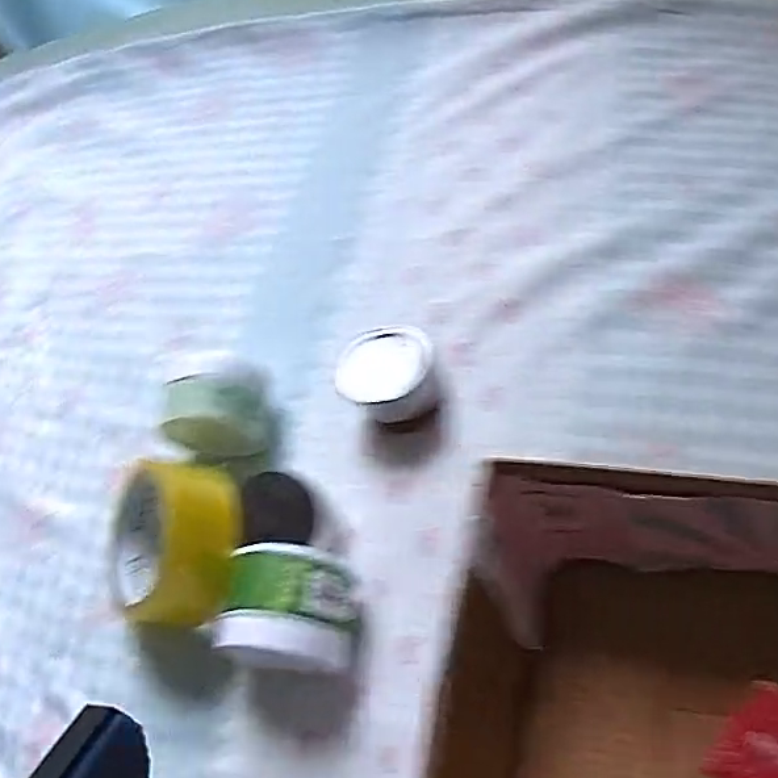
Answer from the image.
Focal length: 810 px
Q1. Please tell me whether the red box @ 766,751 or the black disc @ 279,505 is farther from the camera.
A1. The black disc.

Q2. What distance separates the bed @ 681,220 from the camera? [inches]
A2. 19.5 inches.

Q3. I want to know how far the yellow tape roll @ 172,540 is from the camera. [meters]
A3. 0.404 meters.

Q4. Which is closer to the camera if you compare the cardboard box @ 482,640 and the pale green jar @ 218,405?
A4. The cardboard box.

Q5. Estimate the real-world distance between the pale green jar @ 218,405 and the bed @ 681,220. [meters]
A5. 0.314 meters.

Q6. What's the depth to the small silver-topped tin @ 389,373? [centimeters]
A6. 45.7 centimeters.

